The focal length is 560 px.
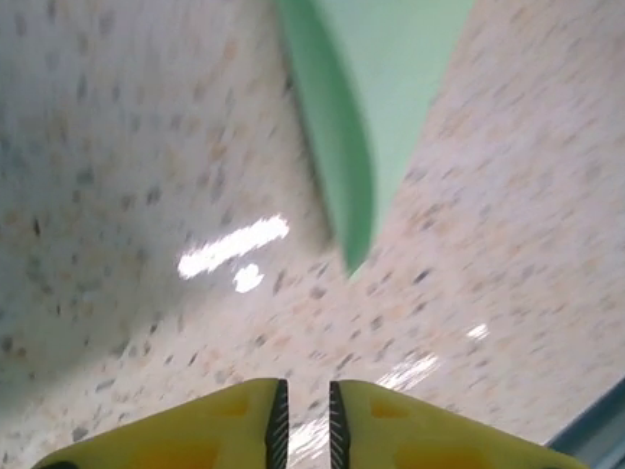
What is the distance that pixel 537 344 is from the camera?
0.196 m

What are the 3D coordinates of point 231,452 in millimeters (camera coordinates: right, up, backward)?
(-9, -25, -67)

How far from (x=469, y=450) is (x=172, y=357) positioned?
0.214ft

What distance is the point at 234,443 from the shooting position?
6.9 centimetres

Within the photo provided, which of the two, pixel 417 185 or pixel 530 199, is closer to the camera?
pixel 417 185

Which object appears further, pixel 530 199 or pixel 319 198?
pixel 530 199

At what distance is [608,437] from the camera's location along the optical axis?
25.8 cm

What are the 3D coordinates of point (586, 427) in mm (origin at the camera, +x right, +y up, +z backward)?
(116, -81, -243)

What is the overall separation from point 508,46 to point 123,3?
10.1cm

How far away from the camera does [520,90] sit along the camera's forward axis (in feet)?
0.503

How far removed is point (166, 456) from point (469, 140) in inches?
4.33

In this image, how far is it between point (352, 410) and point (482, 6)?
0.106m

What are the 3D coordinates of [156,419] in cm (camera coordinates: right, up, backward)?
(-2.0, -2.4, -7.4)

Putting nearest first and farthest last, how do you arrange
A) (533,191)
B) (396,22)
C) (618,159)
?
(396,22) → (533,191) → (618,159)

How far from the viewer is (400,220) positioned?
0.141 metres

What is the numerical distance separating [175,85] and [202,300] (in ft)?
0.141

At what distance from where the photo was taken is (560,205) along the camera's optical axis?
7.13 inches

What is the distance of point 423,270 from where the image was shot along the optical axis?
0.151m

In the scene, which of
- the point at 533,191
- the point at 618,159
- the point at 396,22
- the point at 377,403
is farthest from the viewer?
the point at 618,159

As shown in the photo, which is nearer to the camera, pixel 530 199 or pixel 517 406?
pixel 530 199

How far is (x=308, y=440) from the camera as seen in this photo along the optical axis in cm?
14.4

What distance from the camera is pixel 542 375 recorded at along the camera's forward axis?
8.04 inches
